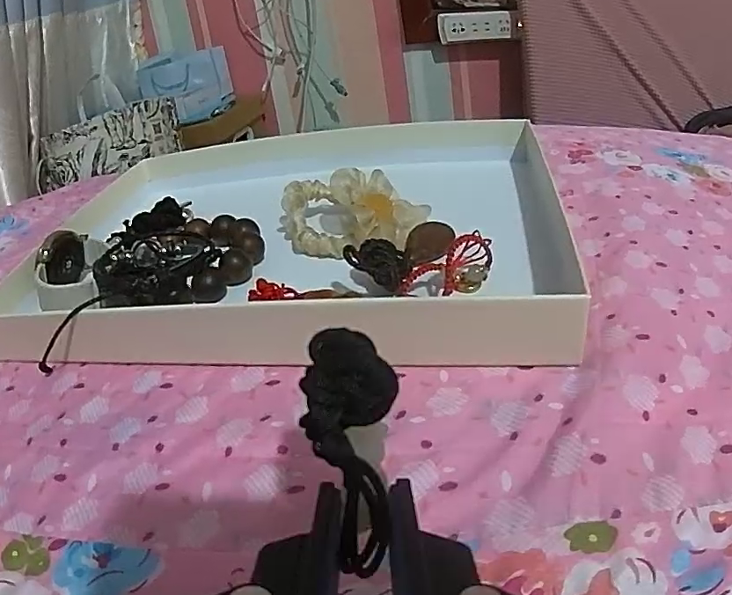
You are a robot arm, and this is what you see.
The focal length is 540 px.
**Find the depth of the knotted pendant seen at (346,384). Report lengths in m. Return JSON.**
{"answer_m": 0.118}

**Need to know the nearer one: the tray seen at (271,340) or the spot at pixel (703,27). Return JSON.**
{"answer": "tray seen at (271,340)"}

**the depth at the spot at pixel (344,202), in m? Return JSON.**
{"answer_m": 0.310}

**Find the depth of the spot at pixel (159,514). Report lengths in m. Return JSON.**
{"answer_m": 0.170}

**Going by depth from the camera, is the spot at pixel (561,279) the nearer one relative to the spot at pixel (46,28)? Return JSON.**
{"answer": true}

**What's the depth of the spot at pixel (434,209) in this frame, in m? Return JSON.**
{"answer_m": 0.341}

